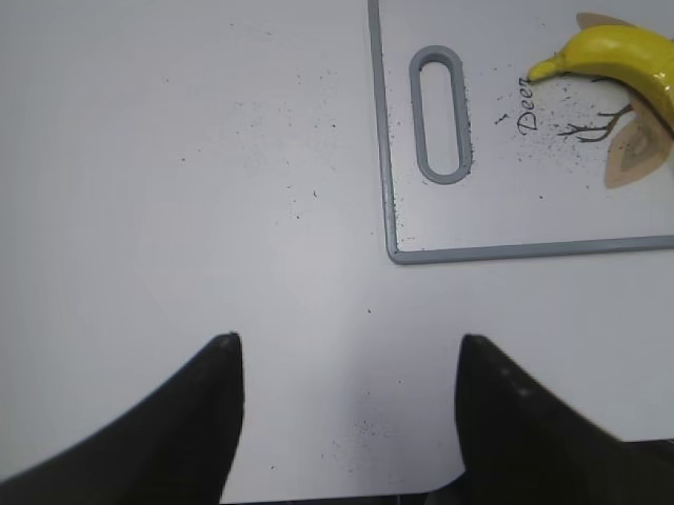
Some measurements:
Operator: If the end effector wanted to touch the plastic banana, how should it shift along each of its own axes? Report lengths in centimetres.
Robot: Right 19.7 cm, up 6.4 cm and forward 28.3 cm
